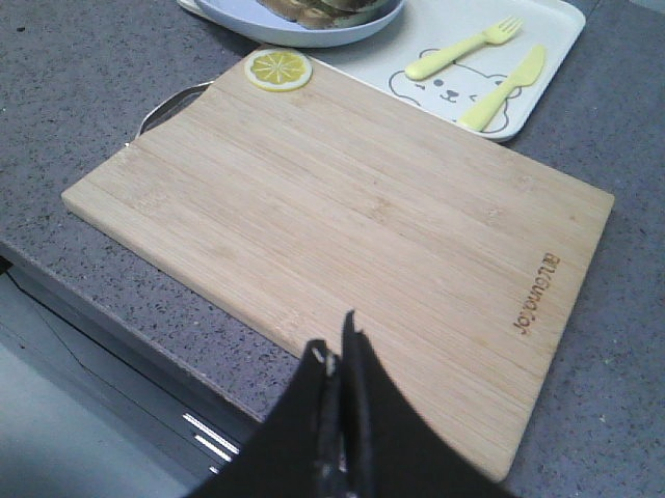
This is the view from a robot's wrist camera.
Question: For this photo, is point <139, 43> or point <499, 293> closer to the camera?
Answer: point <499, 293>

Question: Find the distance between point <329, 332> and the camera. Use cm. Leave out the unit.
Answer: 31.1

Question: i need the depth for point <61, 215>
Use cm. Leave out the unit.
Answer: 36.5

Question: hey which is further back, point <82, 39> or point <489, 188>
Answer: point <82, 39>

